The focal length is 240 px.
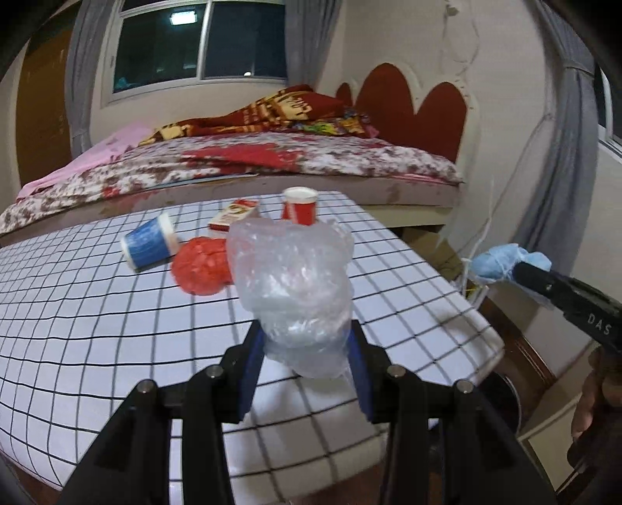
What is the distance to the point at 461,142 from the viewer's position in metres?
0.806

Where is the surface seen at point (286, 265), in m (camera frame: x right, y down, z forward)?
(-0.008, 0.000, 0.105)

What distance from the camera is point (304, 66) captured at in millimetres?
1483

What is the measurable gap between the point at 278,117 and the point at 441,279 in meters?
1.369

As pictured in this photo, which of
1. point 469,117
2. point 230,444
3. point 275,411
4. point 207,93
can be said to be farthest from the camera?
point 207,93

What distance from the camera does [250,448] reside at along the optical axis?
0.138m

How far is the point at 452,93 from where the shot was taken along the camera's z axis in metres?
0.744

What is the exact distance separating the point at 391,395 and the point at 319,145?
0.914 meters

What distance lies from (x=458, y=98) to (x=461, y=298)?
1.054 metres

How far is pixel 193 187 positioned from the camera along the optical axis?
527 millimetres

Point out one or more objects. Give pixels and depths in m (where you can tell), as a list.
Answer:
- small carton (237, 214)
- mask (502, 264): 0.143 m
- red cup (298, 206): 0.332 m
- tipped blue cup (150, 243): 0.277 m
- red crumpled bag (202, 268): 0.266 m
- checked table (117, 330): 0.205 m

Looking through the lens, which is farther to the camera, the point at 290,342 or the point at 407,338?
the point at 407,338

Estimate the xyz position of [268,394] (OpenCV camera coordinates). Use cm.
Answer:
(-3.1, 11.0, 18.0)

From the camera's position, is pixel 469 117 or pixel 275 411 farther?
pixel 469 117

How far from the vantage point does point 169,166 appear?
0.494 metres

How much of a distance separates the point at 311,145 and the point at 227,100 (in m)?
1.359

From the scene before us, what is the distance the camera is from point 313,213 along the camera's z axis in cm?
34.5

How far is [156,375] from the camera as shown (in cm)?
17.6
